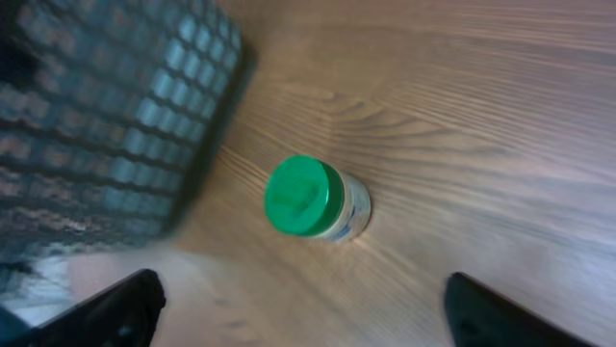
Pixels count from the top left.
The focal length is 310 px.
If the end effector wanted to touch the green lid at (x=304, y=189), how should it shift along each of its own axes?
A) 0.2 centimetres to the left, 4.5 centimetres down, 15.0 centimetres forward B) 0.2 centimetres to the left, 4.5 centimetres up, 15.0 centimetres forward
A
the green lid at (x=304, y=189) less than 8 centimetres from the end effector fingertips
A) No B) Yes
A
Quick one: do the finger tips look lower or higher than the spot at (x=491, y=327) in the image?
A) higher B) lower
A
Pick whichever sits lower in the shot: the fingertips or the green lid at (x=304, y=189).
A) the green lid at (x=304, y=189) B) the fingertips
B
